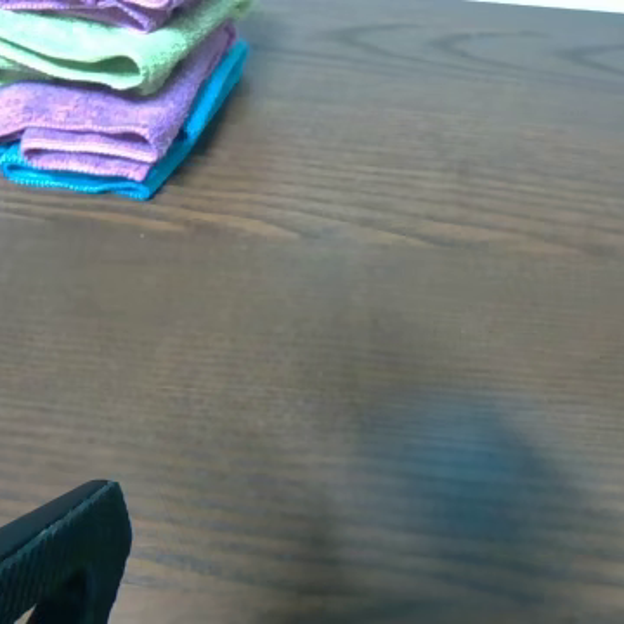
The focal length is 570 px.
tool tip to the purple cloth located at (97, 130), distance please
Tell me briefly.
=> Looks like 28.7 cm.
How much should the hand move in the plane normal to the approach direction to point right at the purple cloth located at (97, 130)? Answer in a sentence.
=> Go 15.3 cm left and 2.8 cm up.
